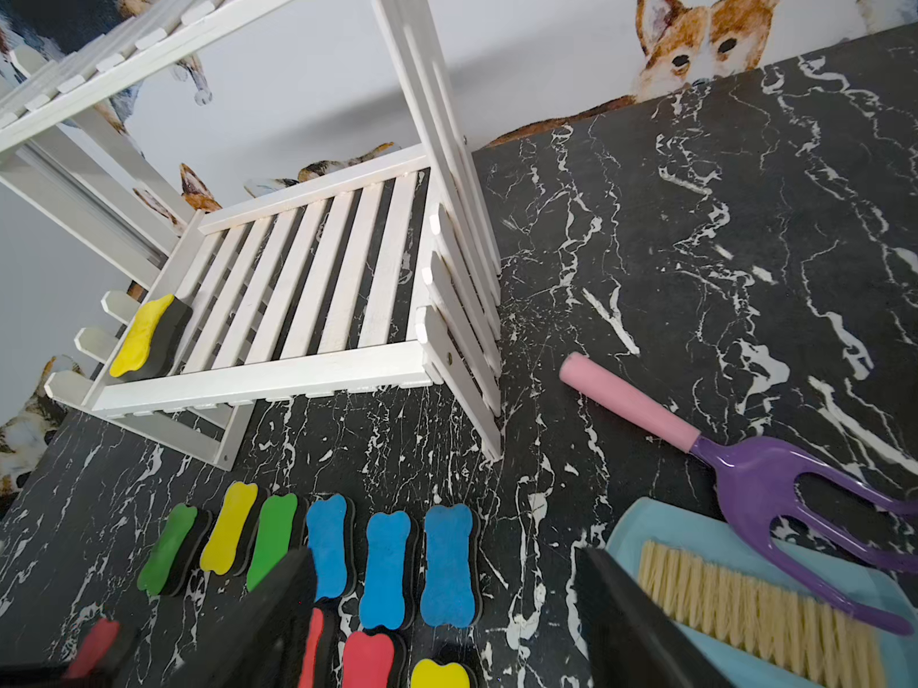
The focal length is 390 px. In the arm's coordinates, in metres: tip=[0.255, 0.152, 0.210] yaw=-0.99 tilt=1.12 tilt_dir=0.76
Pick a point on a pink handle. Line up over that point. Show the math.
Pink handle: pixel (606, 388)
Going straight down, the gripper lands at: (565, 617)
Error right in the picture ≈ 0.056 m
Error up in the picture ≈ 0.134 m
Picture right, in the arm's axes = (cos(yaw), sin(yaw)) = (cos(-0.99), sin(-0.99)) = (0.549, -0.836)
Picture up, in the arm's axes = (-sin(yaw), cos(yaw)) = (0.836, 0.549)
Move = error right * picture right + error up * picture up = 0.056 * (0.549, -0.836) + 0.134 * (0.836, 0.549) = (0.143, 0.027) m
Goal = tip + move = (0.255, 0.152) + (0.143, 0.027) = (0.398, 0.179) m
Distance to move = sqrt(0.143^2 + 0.027^2) = 0.146 m
Already lined up (within 0.02 m)? 0.146 >= 0.02, so no
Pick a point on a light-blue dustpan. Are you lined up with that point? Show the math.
Light-blue dustpan: pixel (656, 522)
Going straight down, the gripper lands at: (565, 617)
Error right in the picture ≈ 0.067 m
Error up in the picture ≈ 0.048 m
Picture right, in the arm's axes = (cos(yaw), sin(yaw)) = (cos(-0.99), sin(-0.99)) = (0.549, -0.836)
Picture up, in the arm's axes = (-sin(yaw), cos(yaw)) = (0.836, 0.549)
Move = error right * picture right + error up * picture up = 0.067 * (0.549, -0.836) + 0.048 * (0.836, 0.549) = (0.077, -0.030) m
Goal = tip + move = (0.255, 0.152) + (0.077, -0.030) = (0.332, 0.122) m
Distance to move = sqrt(0.077^2 + (-0.030)^2) = 0.083 m
Lined up (within 0.02 m)? 0.083 >= 0.02, so no
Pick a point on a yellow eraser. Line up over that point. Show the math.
Yellow eraser: pixel (220, 552)
Going straight down, the gripper lands at: (565, 617)
Error right in the picture ≈ -0.287 m
Error up in the picture ≈ 0.046 m
Picture right, in the arm's axes = (cos(yaw), sin(yaw)) = (cos(-0.99), sin(-0.99)) = (0.549, -0.836)
Picture up, in the arm's axes = (-sin(yaw), cos(yaw)) = (0.836, 0.549)
Move = error right * picture right + error up * picture up = -0.287 * (0.549, -0.836) + 0.046 * (0.836, 0.549) = (-0.119, 0.265) m
Goal = tip + move = (0.255, 0.152) + (-0.119, 0.265) = (0.136, 0.417) m
Distance to move = sqrt((-0.119)^2 + 0.265^2) = 0.290 m
Already lined up (within 0.02 m)? 0.290 >= 0.02, so no
